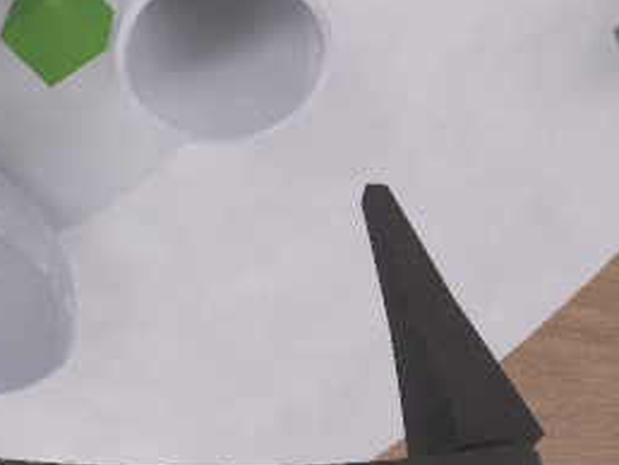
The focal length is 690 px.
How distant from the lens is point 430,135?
0.387 m

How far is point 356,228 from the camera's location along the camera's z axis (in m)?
0.436

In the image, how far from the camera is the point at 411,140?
0.387 meters

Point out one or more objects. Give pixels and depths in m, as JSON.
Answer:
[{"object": "block", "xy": [58, 25], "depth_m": 0.261}]

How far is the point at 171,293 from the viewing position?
0.459 m

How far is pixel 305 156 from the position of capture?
0.384 metres

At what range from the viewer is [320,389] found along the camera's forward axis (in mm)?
586

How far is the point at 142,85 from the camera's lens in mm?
223
